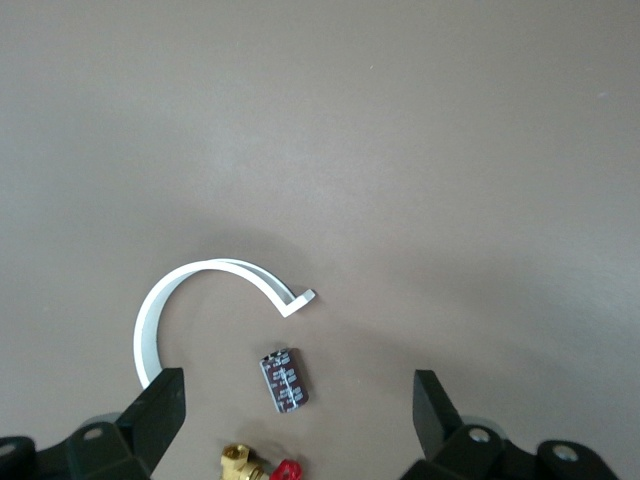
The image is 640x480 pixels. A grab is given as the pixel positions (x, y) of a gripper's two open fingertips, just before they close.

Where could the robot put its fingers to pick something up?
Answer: [[264, 384], [312, 366]]

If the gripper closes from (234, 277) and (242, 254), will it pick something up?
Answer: Yes

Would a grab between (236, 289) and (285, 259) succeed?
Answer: Yes

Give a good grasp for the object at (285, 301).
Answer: [[191, 251], [205, 281]]

